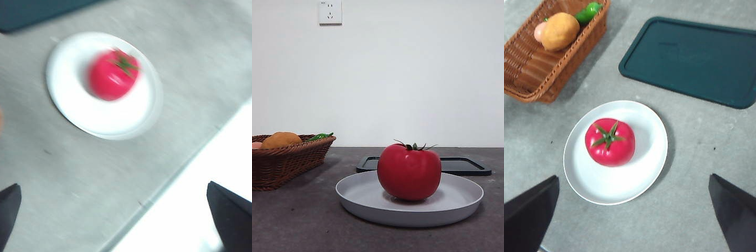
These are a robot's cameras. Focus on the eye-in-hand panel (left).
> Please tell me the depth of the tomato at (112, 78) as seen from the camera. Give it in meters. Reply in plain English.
The camera sees the tomato at (112, 78) at a depth of 0.37 m.
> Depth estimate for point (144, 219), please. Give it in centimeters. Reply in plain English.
The distance between the lens and point (144, 219) is 37 cm.
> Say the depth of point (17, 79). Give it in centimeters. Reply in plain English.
Relative to the camera, point (17, 79) sits at a depth of 36 cm.
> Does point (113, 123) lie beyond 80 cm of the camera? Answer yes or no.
no
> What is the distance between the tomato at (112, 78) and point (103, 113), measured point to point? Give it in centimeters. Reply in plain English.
Point (103, 113) lies at a distance from the tomato at (112, 78) of about 6 cm.
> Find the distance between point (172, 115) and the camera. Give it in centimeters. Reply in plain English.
The distance between the lens and point (172, 115) is 46 cm.
